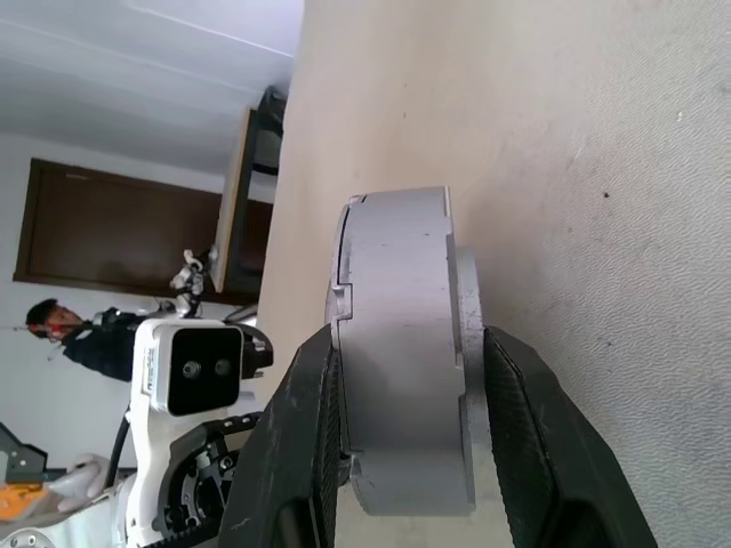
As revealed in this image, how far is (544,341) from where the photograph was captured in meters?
0.149

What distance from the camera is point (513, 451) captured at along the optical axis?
0.252ft

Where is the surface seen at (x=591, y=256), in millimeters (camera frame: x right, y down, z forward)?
(69, -5, 135)

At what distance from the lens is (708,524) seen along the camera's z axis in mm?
98

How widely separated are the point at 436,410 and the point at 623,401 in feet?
0.214

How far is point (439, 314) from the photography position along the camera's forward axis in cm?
8.7

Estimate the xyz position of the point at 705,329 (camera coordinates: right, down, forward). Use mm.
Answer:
(78, 12, 102)

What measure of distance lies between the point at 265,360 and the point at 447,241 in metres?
0.151

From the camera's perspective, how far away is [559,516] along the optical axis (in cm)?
6.1

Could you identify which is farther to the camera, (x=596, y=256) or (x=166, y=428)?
(x=166, y=428)

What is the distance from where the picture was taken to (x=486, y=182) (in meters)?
0.191

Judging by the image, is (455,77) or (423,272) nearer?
(423,272)

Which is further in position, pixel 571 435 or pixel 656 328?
pixel 656 328

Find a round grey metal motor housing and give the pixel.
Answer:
[400,344]

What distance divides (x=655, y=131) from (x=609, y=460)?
96mm

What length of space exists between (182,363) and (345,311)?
0.121 metres

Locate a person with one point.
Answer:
[69, 331]

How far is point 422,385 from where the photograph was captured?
86 mm

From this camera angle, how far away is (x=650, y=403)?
112 millimetres
